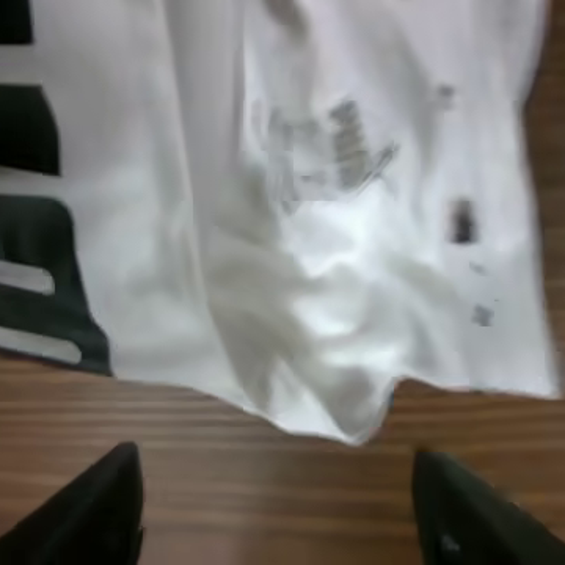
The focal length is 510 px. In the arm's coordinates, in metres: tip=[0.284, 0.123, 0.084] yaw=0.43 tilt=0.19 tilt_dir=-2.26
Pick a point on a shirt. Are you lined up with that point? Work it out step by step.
Shirt: at (264, 236)
Spot straight below the gripper: (333, 270)
Gap right in the picture ≈ -0.022 m
Gap up in the picture ≈ 0.010 m
Picture right, in the arm's axes = (cos(yaw), sin(yaw)) = (cos(0.43), sin(0.43)) = (0.909, 0.417)
Picture up, in the arm's axes = (-sin(yaw), cos(yaw)) = (-0.417, 0.909)
Move = gap right * picture right + gap up * picture up = -0.022 * (0.909, 0.417) + 0.010 * (-0.417, 0.909) = (-0.024, 0.000) m
Target = tip + move = (0.284, 0.123) + (-0.024, 0.000) = (0.260, 0.123) m
Length of the move = sqrt((-0.024)^2 + 0.000^2) = 0.024 m
Lined up (within 0.02 m)? 0.024 >= 0.02, so no
